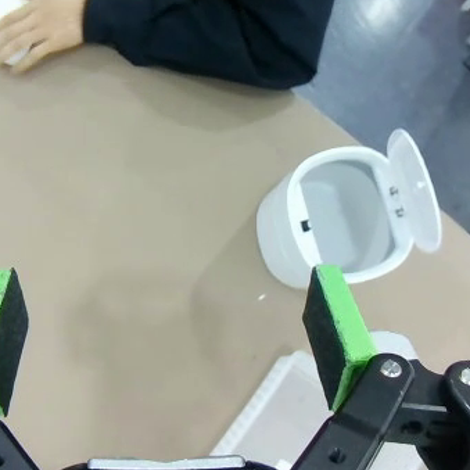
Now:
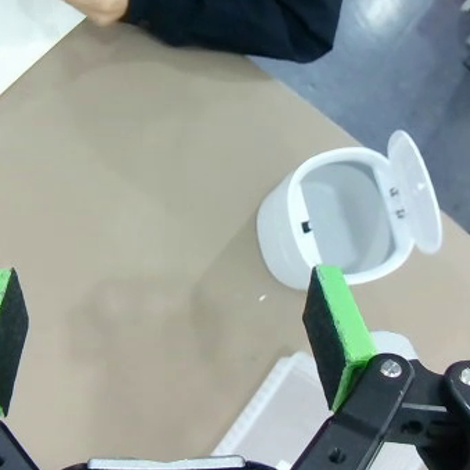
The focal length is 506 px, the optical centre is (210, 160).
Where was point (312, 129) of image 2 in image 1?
[312, 129]
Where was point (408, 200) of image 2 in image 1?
[407, 199]
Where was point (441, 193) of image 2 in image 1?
[441, 192]
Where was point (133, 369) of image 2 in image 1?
[133, 368]
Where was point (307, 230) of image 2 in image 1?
[306, 229]
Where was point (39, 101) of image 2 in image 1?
[39, 101]
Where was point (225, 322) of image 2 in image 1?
[224, 321]
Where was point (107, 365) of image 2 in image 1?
[106, 364]
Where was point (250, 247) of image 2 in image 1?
[249, 246]
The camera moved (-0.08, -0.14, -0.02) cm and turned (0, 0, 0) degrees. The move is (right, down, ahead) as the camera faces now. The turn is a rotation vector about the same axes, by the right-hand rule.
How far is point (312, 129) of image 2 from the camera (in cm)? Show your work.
In image 1: (312, 129)
Lens distortion: small
Without the rotation = (312, 129) rotated by (0, 0, 0) degrees = (312, 129)
Shift in x = 312 - 312 = 0 px, too small to triangulate
Depth by eye ~ 64.8 cm
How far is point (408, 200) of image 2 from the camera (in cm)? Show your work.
In image 1: (407, 199)
Lens distortion: too large to triangulate
Depth by eye ~ 45.5 cm
